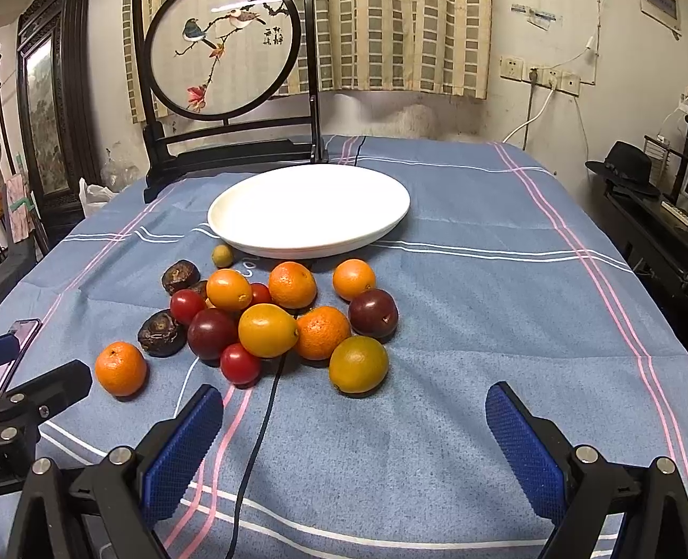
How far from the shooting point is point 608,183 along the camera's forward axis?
0.904 meters

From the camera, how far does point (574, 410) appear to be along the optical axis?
0.590ft

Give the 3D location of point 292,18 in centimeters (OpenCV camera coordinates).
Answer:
(-9.2, -44.2, 41.9)

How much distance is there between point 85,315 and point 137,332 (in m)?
0.100

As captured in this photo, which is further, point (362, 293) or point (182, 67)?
point (182, 67)

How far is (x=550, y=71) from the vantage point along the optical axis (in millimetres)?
863

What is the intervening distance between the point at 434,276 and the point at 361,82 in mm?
932

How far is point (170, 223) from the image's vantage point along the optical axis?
454 mm

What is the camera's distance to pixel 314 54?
1.469ft

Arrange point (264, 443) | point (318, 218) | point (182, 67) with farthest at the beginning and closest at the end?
point (182, 67) → point (318, 218) → point (264, 443)

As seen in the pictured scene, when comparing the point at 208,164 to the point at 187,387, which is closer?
the point at 187,387

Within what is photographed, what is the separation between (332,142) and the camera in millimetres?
699

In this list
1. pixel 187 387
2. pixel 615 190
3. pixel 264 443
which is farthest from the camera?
pixel 615 190

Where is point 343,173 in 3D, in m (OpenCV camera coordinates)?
(-0.001, -0.165, 0.489)

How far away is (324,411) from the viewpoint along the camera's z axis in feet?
0.669

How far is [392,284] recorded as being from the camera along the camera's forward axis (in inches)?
12.19

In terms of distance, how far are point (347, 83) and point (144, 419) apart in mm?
1176

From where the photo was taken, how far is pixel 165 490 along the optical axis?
0.061 metres

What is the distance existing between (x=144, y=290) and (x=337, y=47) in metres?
1.053

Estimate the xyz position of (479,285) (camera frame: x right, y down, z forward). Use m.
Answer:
(0.133, 0.005, 0.303)

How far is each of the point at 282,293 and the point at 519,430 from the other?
22.3 cm

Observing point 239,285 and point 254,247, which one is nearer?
point 239,285

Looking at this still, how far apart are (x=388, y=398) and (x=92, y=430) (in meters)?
0.238
